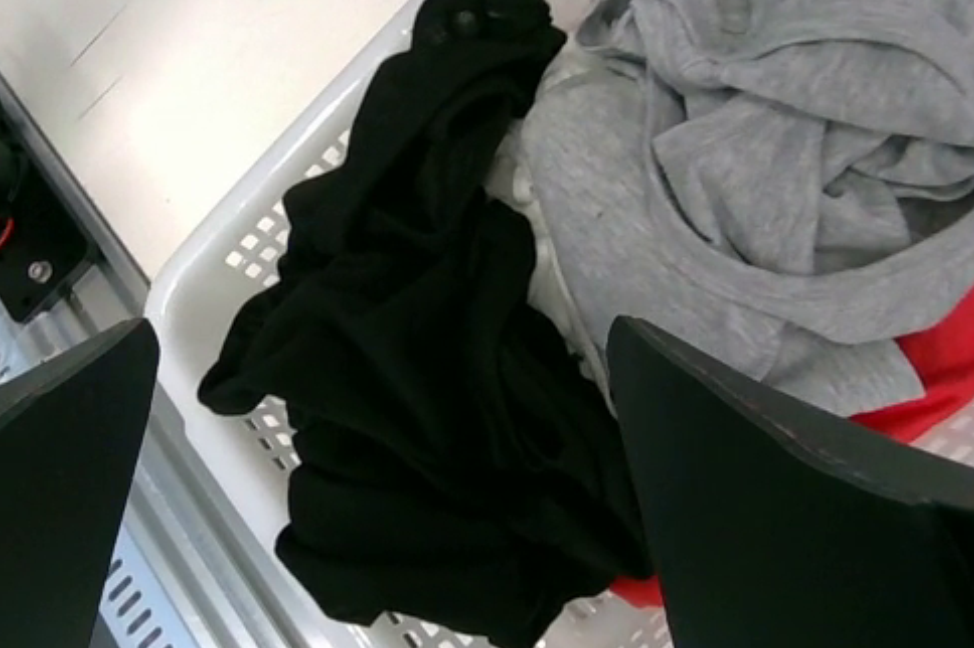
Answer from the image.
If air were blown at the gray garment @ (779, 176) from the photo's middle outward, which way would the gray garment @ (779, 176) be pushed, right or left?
right
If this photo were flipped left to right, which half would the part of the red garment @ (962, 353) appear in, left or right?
left
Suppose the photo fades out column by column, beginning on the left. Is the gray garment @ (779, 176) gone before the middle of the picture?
no
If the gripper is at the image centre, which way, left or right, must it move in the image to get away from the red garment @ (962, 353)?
left
